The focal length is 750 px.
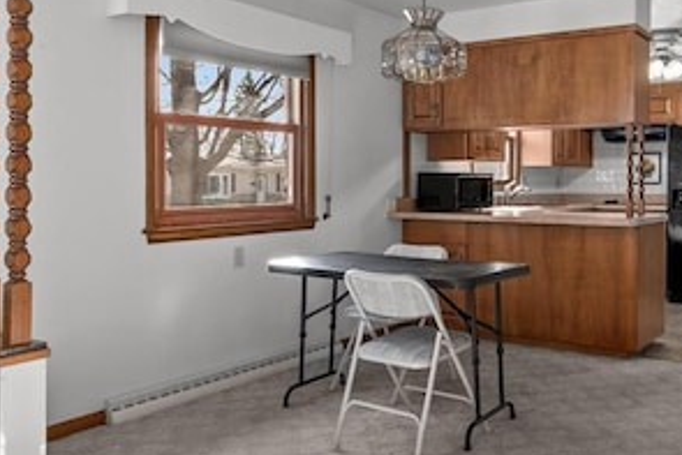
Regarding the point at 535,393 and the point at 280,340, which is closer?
the point at 535,393

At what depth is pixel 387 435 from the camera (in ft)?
11.4

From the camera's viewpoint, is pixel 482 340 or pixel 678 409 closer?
pixel 678 409

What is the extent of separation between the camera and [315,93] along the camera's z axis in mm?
4916

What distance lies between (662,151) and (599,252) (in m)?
3.18

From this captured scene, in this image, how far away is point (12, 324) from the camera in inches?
108

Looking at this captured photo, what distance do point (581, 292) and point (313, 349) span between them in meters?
1.78

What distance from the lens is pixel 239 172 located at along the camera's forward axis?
4.64m

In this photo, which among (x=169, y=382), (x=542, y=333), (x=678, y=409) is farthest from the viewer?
(x=542, y=333)

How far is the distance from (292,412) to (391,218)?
6.74 ft

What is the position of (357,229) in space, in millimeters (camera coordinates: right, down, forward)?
(140, 8, 5312)

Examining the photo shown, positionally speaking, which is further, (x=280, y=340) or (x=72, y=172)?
(x=280, y=340)

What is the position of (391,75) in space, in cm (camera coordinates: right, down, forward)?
(28, -81, 391)

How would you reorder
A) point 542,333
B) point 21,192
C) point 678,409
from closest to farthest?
1. point 21,192
2. point 678,409
3. point 542,333

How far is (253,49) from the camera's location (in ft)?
14.8

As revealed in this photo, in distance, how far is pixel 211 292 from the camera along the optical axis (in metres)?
4.40

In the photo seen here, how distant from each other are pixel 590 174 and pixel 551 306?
3292 mm

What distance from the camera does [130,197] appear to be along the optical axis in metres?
4.01

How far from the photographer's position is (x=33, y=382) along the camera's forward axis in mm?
2752

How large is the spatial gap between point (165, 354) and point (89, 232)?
2.56ft

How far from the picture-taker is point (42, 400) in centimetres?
279

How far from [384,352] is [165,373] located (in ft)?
4.83

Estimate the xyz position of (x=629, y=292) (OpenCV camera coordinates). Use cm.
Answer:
(184, 42, 453)
